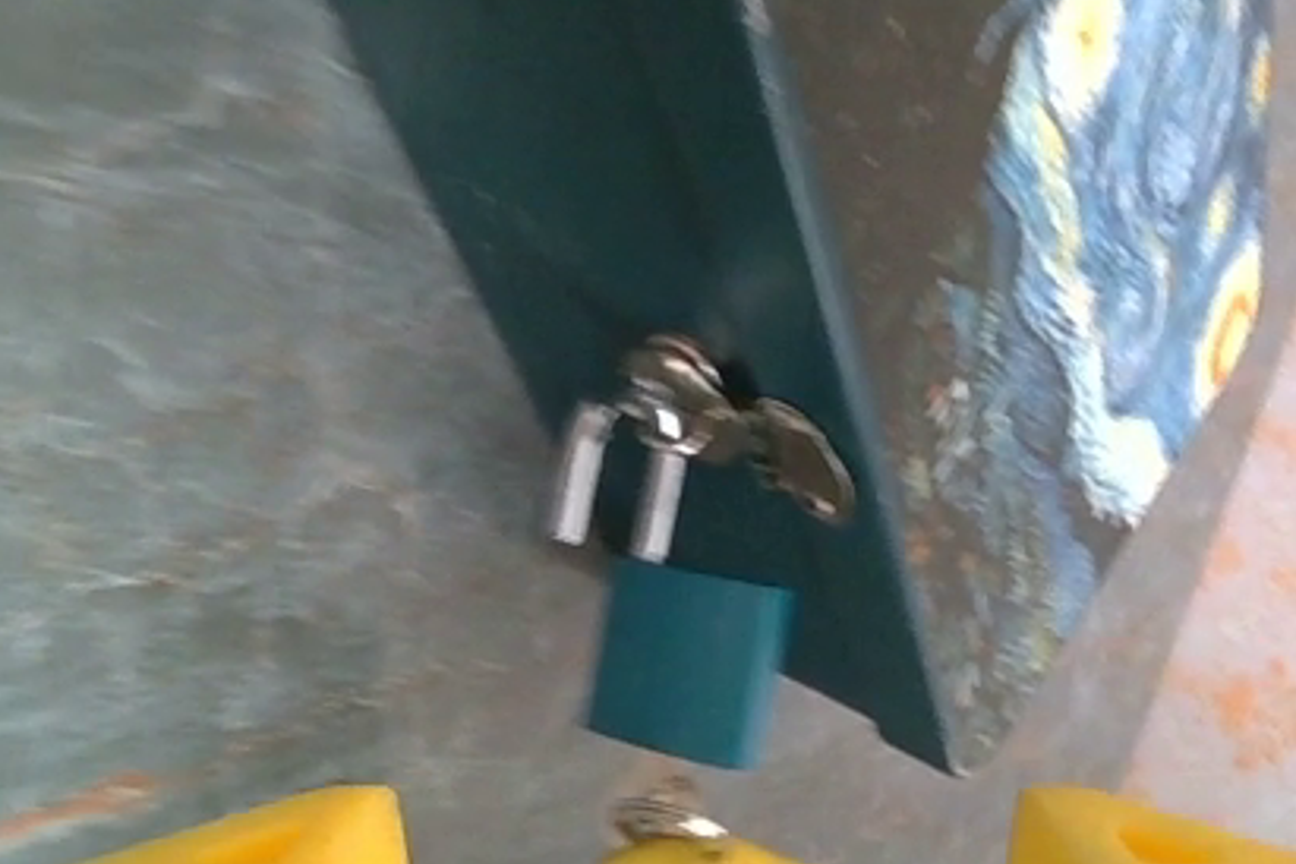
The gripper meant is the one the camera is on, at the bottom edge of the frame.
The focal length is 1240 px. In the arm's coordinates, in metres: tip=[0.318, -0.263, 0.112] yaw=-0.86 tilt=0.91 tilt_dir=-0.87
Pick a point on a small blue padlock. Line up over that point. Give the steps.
Small blue padlock: at (692, 651)
Where the gripper would land: (62, 458)
Error right in the picture ≈ 0.046 m
Error up in the picture ≈ -0.029 m
Picture right, in the arm's axes = (cos(yaw), sin(yaw)) = (cos(-0.86), sin(-0.86)) = (0.652, -0.758)
Picture up, in the arm's axes = (-sin(yaw), cos(yaw)) = (0.758, 0.652)
Move = error right * picture right + error up * picture up = 0.046 * (0.652, -0.758) + (-0.029) * (0.758, 0.652) = (0.008, -0.054) m
New position = tip + move = (0.318, -0.263) + (0.008, -0.054) = (0.326, -0.317) m
Length of the move = sqrt(0.008^2 + (-0.054)^2) = 0.055 m
Lined up already (within 0.02 m)? 0.055 >= 0.02, so no
